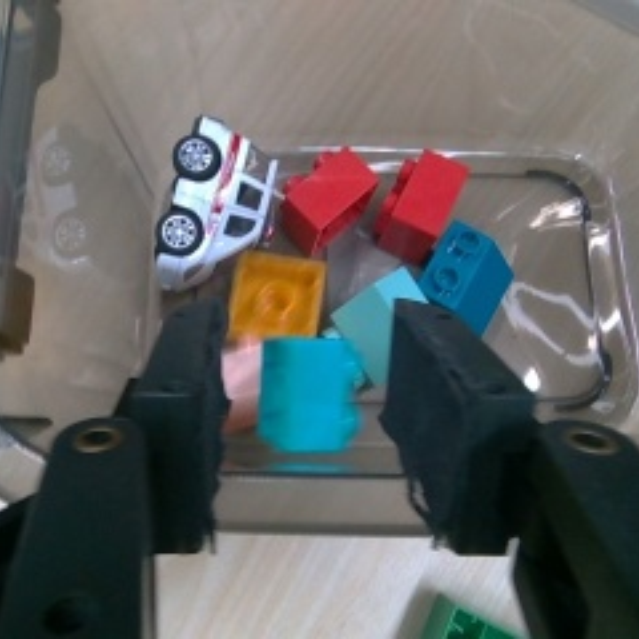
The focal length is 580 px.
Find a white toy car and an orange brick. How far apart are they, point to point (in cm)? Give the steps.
White toy car: pixel (211, 201), depth ≈ 20.7 cm
Orange brick: pixel (275, 296), depth ≈ 21.1 cm
Difference across the image ≈ 4.1 cm
Depth difference = 21.1 - 20.7 = 0.4 cm
Total distance = sqrt(difference across the image^2 + depth difference^2) = sqrt(4.1^2 + 0.4^2) = 4.1 cm
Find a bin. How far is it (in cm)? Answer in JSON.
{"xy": [25, 267], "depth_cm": 13.4}
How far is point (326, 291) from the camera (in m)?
0.241
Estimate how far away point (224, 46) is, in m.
0.274
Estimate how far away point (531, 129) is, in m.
0.260
